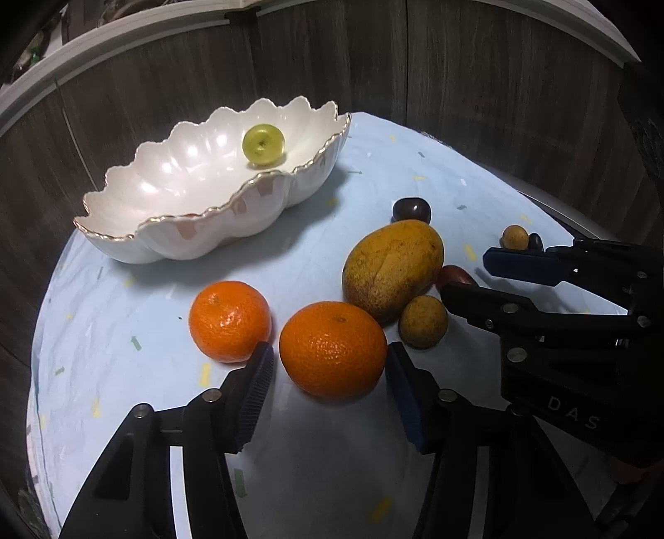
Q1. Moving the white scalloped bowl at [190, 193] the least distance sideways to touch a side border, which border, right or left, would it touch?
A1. left

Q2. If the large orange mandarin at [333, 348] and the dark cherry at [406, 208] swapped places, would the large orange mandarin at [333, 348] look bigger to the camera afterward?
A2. no

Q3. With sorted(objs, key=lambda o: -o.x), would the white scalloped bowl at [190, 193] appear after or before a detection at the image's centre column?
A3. after

